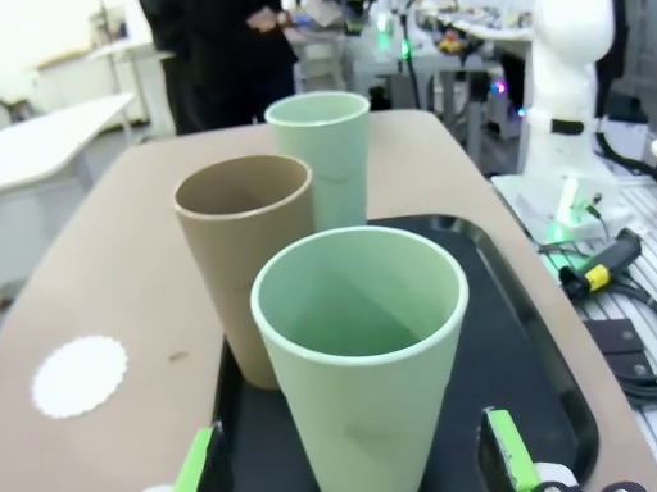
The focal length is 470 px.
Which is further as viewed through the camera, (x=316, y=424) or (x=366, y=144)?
(x=366, y=144)

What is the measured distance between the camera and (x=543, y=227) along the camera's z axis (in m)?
0.733

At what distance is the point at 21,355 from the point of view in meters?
0.393

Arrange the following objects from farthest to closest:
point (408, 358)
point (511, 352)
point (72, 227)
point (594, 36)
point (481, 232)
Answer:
point (72, 227) → point (594, 36) → point (481, 232) → point (511, 352) → point (408, 358)

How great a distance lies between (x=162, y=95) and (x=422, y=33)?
7.514ft

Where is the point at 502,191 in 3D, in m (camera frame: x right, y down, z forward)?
(0.324, -0.104, 0.832)

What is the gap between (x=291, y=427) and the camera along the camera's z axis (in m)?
0.312

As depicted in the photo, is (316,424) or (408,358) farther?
(316,424)

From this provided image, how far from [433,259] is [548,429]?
7.09 inches

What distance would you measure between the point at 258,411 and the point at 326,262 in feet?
0.527

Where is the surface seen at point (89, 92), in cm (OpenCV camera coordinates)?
(-205.2, -135.2, 354.5)

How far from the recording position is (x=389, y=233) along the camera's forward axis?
21.4cm

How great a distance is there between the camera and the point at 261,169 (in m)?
0.313

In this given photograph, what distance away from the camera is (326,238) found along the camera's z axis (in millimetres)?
218

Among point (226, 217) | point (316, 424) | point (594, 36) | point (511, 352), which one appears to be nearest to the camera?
point (316, 424)

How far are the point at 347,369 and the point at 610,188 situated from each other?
2.482 ft

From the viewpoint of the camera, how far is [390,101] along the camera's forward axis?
7.348 feet

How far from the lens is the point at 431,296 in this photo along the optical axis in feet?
0.689

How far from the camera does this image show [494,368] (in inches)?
13.24

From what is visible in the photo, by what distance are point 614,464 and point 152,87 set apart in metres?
3.867

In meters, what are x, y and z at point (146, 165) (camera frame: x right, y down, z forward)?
(-0.309, -0.140, 0.753)

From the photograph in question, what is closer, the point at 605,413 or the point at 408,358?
the point at 408,358
